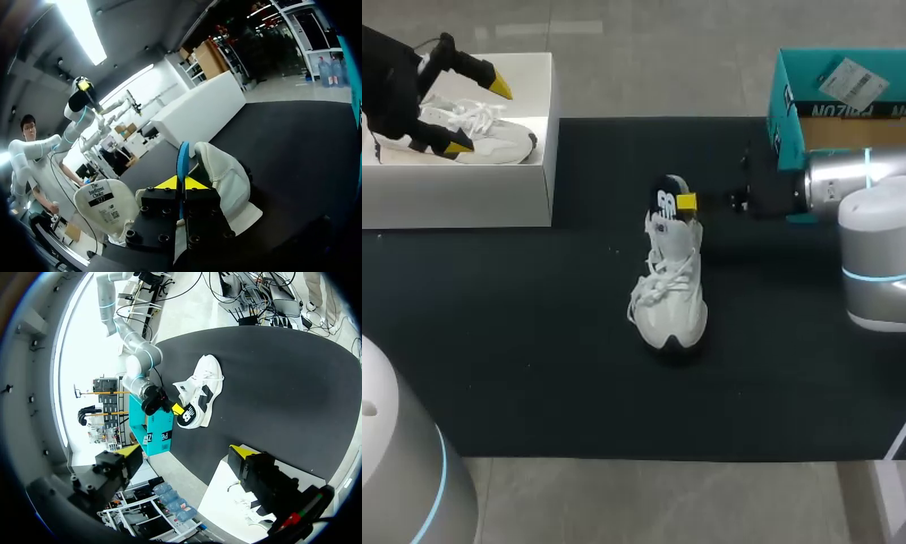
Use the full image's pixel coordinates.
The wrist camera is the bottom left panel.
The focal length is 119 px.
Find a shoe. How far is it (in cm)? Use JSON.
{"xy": [201, 388], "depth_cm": 40.5}
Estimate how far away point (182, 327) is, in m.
1.757
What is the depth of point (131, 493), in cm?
214.1
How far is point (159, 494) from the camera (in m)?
2.084
